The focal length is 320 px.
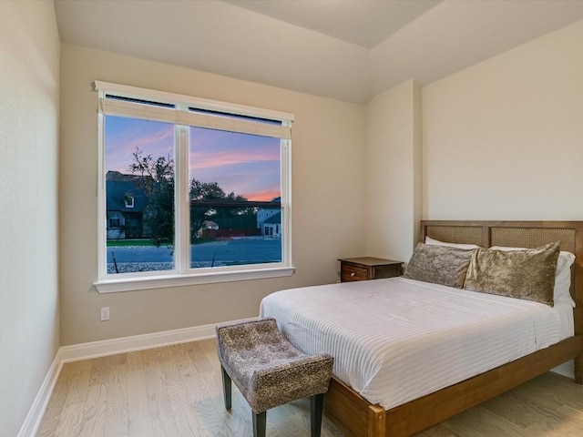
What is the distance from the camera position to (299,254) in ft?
12.1

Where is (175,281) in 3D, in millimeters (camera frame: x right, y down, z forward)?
(-1106, 603, 3023)

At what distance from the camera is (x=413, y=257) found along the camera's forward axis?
121 inches

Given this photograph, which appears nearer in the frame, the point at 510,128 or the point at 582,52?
the point at 582,52

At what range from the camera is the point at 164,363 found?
261cm

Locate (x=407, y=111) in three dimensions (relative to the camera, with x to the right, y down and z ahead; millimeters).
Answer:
(1285, -1184, 3512)

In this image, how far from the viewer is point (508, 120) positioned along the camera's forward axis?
2.79m

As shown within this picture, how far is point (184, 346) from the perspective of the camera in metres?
2.96

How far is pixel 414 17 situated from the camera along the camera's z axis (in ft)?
9.33

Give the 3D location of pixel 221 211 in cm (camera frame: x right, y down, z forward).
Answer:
(-74, -7, 336)

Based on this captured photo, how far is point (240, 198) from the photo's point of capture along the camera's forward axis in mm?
3457

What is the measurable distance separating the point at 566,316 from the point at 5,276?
10.8 ft

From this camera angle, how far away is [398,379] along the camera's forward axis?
4.67 ft

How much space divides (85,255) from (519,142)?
3.82 m

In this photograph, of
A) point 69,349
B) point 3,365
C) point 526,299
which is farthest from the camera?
point 69,349

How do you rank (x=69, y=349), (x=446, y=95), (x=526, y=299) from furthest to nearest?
(x=446, y=95), (x=69, y=349), (x=526, y=299)

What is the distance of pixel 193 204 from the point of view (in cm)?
319

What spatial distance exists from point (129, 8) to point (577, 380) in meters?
4.37

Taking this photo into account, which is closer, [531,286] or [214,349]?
[531,286]

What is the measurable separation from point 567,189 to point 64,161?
13.1 ft

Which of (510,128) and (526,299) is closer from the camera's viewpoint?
(526,299)

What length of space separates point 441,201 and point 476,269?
1.02 meters

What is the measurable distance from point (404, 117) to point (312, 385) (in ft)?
9.95
